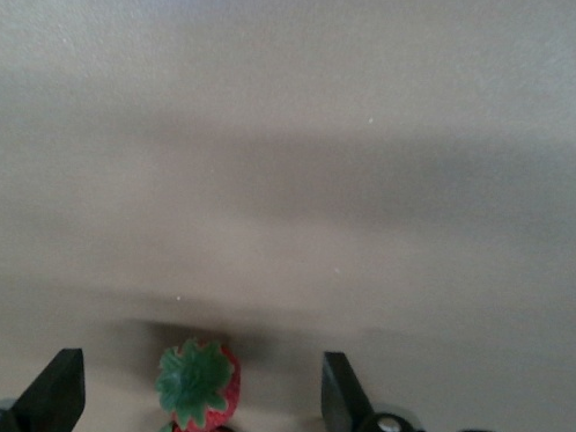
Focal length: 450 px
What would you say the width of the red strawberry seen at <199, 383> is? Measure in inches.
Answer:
1.2 inches
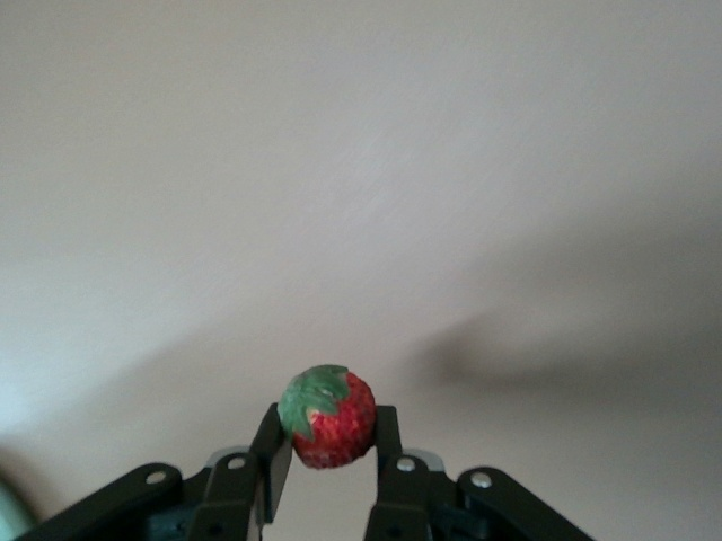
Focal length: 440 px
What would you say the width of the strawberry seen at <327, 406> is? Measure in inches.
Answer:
1.2 inches
